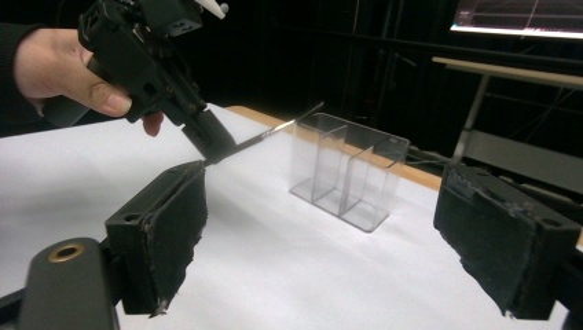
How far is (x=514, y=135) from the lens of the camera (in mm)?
1662

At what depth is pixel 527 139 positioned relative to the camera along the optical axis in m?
1.636

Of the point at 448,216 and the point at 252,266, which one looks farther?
the point at 252,266

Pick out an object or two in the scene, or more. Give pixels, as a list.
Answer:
- stick (266, 132)

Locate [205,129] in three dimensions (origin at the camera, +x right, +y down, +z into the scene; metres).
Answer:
(-0.068, -0.028, 0.238)

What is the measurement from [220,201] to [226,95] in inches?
34.85

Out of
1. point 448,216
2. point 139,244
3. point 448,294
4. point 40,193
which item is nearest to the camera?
point 139,244

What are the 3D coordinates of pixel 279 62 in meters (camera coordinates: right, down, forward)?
(-0.048, -0.445, 1.301)

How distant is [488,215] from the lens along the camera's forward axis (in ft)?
0.247

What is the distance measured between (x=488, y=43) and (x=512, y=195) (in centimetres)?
170.9

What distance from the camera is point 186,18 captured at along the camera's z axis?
0.700 ft

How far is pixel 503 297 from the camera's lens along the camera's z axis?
2.79 inches

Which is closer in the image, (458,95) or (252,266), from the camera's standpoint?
(252,266)

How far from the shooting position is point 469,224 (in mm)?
82

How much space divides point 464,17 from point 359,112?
2.366ft

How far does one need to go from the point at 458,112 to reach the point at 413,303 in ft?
5.826

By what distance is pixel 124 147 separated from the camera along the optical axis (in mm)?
490

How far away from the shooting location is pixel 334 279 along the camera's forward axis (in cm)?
28.0
